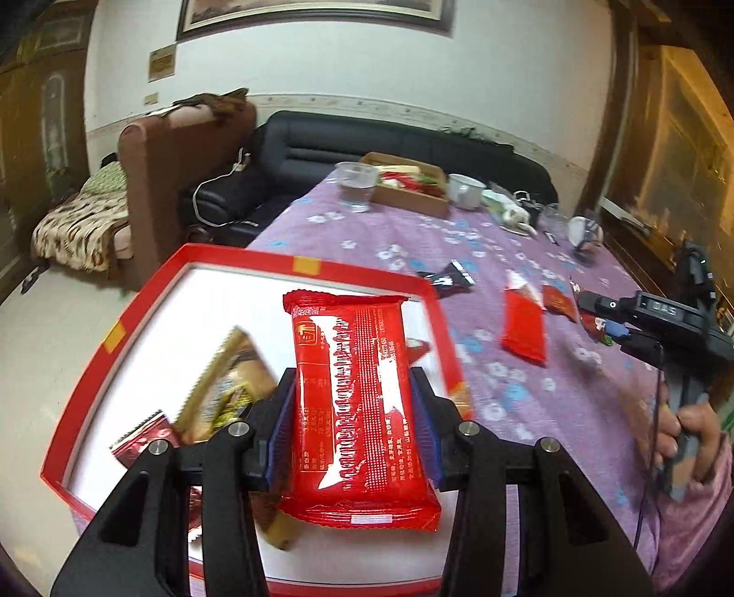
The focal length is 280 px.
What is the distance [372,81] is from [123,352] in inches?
71.15

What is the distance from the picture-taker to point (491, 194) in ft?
1.955

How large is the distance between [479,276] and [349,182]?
252mm

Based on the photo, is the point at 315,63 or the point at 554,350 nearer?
the point at 554,350

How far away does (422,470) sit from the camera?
0.083 meters

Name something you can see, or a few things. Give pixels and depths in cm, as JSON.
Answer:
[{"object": "red box", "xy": [138, 317], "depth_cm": 18.4}]

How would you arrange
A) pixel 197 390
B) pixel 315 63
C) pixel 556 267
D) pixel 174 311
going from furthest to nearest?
pixel 315 63, pixel 556 267, pixel 174 311, pixel 197 390

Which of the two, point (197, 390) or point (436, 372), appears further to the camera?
point (436, 372)

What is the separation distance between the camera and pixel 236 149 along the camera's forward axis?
4.324 ft

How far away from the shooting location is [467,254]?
397mm

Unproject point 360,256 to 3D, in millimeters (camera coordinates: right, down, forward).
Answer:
(9, -55, 345)

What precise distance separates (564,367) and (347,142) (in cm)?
148.0

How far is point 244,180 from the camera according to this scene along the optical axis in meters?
1.241

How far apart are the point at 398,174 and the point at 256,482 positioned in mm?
666

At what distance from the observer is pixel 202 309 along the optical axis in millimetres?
226

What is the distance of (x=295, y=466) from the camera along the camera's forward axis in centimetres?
8.6

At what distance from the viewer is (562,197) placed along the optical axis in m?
1.488

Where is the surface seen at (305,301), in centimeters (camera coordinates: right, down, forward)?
(-2.1, 0.0, 12.4)
